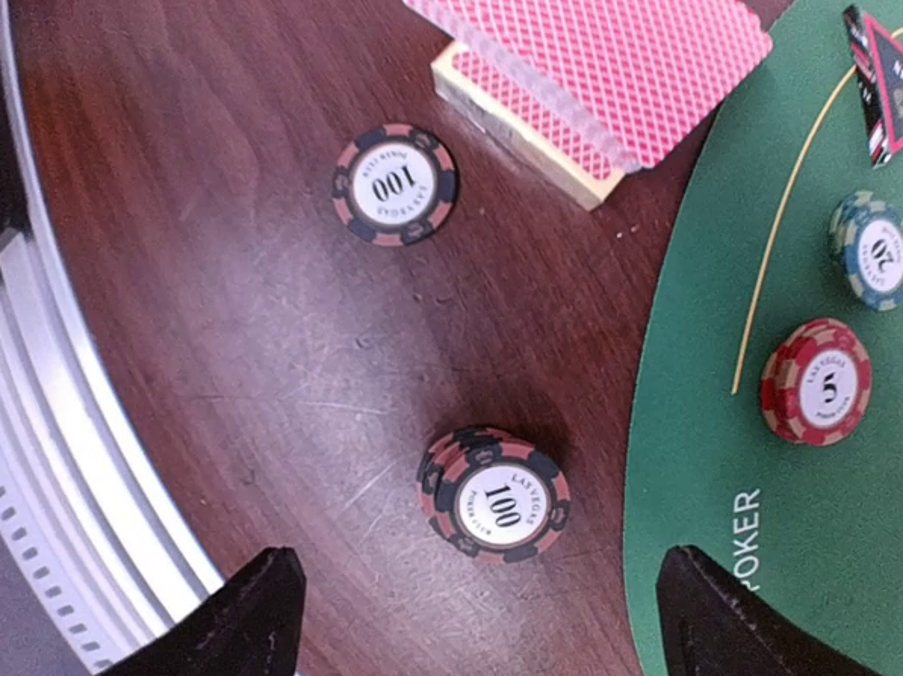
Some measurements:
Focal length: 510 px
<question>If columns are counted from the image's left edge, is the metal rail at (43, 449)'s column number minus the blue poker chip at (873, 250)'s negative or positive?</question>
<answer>negative</answer>
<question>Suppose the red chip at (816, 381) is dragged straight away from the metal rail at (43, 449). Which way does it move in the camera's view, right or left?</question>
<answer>right</answer>
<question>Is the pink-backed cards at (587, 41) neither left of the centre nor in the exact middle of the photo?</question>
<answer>yes</answer>
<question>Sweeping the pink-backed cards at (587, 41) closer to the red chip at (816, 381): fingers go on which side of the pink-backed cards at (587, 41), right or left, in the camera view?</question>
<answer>left</answer>
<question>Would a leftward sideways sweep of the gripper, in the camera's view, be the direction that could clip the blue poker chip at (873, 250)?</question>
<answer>no</answer>
